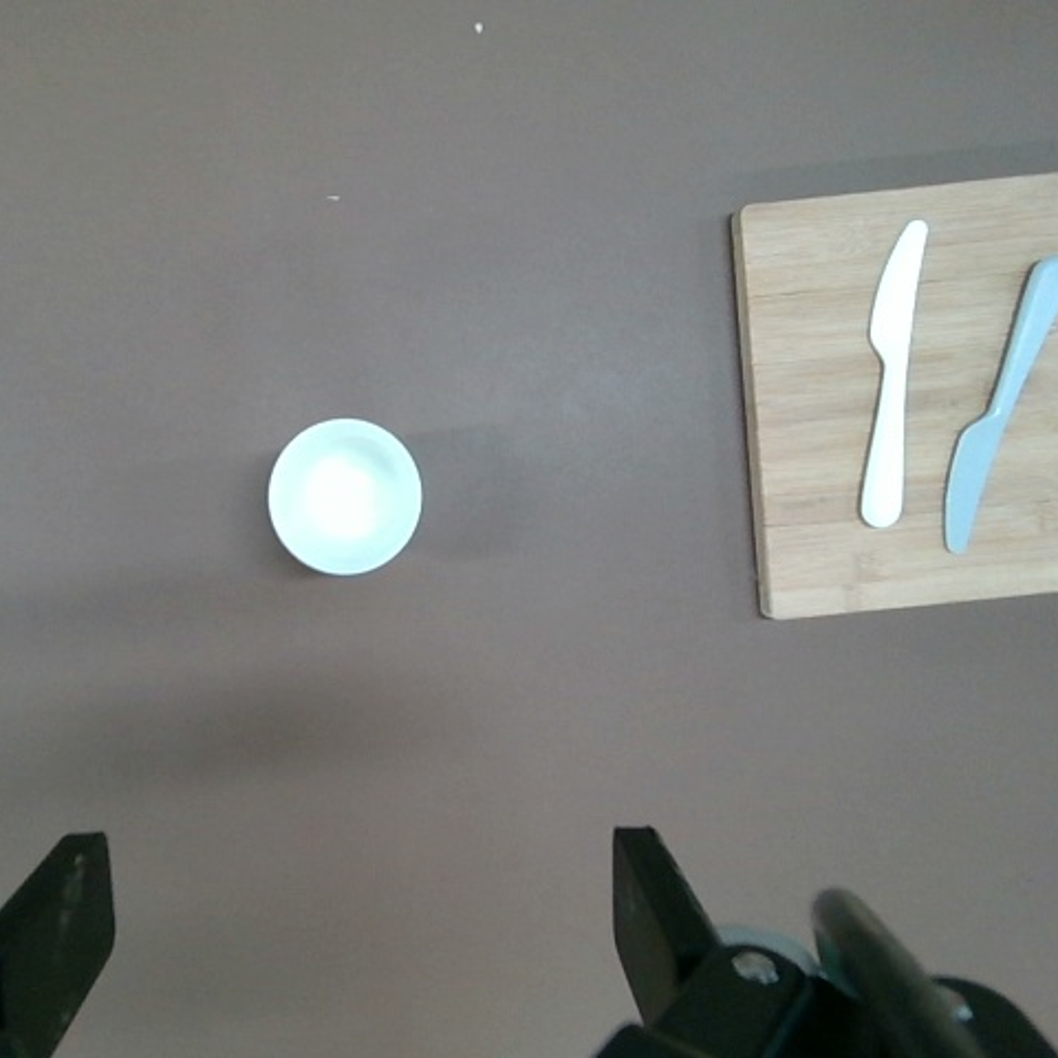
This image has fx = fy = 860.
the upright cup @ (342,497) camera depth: 45 centimeters.
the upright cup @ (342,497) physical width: 8 centimeters.
